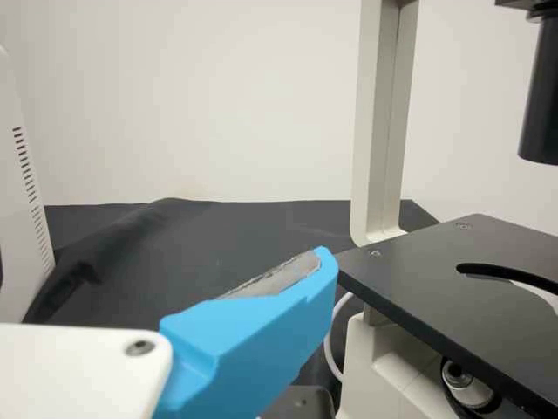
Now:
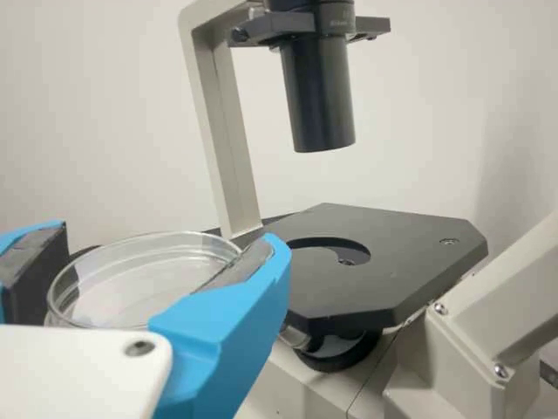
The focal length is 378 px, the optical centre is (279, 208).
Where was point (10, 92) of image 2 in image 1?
[110, 29]
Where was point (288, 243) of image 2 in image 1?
[457, 265]
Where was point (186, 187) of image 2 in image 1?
[267, 156]
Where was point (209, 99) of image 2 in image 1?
[381, 70]
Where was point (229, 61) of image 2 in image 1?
[414, 25]
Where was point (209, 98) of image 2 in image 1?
[381, 68]
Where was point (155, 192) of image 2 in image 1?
[235, 156]
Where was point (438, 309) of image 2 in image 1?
out of view
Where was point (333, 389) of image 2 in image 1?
out of view
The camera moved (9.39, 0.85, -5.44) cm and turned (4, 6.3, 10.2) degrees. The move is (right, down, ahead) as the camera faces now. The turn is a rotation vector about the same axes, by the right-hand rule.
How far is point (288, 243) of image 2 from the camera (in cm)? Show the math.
Match in image 1: (457, 265)
Lens distortion: small
Without the rotation = (457, 265) rotated by (-4, -6.3, -10.2) degrees = (419, 261)
Shift in x = 419 - 288 = 131 px
Pixels from centre = 419 - 279 = 140 px
Depth = (focal length · move right - pixels from centre · move ahead) / shift = (378 · 9.39 - 140 · (-5.44)) / 131 = (3549.42 - (-761.6)) / 131 = 4311.02 / 131 = 32.9 cm
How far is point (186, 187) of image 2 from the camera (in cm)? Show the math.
Match in image 1: (267, 156)
Lens distortion: small
Without the rotation = (267, 156) rotated by (-4, -6.3, -10.2) degrees = (219, 189)
Shift in x = 219 - 186 = 33 px
Pixels from centre = 219 - 279 = -60 px
Depth = (focal length · move right - pixels from centre · move ahead) / shift = (378 · 9.39 - (-60) · (-5.44)) / 33 = (3549.42 - 326.4) / 33 = 3223.02 / 33 = 97.7 cm
